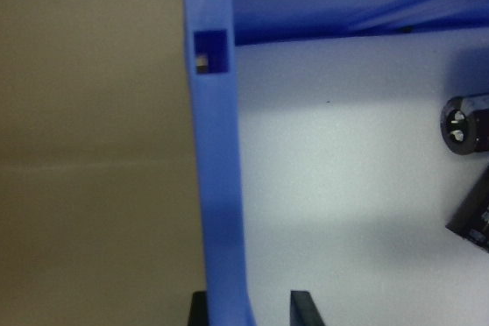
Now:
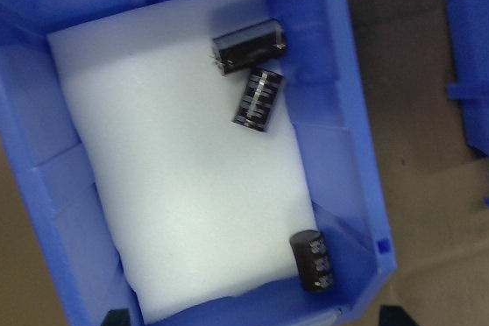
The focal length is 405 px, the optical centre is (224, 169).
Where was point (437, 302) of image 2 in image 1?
out of view
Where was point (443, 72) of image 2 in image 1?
out of view
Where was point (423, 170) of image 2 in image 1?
out of view
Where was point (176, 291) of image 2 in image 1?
out of view
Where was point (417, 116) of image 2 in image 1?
out of view
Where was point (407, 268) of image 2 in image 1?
out of view
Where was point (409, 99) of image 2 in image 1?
out of view
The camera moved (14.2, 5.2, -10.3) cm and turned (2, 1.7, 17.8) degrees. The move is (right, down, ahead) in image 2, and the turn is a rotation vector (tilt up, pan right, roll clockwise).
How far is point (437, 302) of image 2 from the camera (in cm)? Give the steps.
Match in image 1: out of view, so can't triangulate
Estimated depth: about 44.4 cm
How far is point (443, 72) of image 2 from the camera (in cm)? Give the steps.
Match in image 1: out of view, so can't triangulate
Estimated depth: about 39.8 cm
